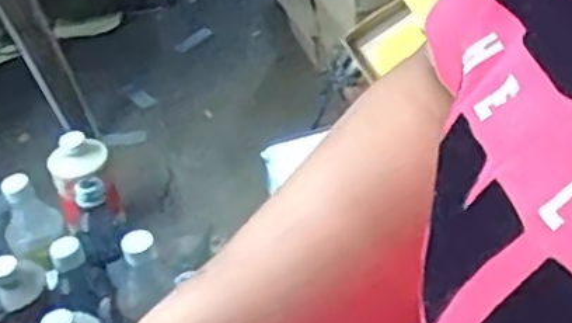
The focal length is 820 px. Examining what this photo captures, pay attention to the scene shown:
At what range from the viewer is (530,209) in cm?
18.0

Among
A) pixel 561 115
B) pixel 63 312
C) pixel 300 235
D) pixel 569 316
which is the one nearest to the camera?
pixel 569 316

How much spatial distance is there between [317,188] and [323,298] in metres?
0.048

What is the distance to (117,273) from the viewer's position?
0.919 meters

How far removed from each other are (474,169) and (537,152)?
21 mm

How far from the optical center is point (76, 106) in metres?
1.270

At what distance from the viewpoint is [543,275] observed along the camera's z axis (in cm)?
17.2

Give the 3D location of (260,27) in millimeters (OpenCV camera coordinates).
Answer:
(-47, -243, 1473)

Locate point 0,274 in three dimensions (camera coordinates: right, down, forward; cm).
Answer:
(-29.3, 11.5, 84.1)

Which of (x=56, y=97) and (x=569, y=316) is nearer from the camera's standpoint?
(x=569, y=316)

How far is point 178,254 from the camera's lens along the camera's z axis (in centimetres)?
105.0

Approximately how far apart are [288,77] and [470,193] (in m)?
1.142

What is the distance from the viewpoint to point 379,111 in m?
0.355

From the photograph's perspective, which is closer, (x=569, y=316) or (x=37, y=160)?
(x=569, y=316)

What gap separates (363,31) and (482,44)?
0.821m

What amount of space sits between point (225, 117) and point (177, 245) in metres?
0.273

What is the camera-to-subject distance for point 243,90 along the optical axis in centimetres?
131.8

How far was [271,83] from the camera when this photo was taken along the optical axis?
1326 millimetres

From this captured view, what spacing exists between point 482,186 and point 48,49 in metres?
1.106

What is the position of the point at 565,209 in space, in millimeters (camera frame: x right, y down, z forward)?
(59, 10, 174)

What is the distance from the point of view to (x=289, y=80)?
1330 mm

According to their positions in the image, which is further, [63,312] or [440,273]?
[63,312]

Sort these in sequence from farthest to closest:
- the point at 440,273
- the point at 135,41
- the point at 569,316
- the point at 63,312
the point at 135,41 → the point at 63,312 → the point at 440,273 → the point at 569,316
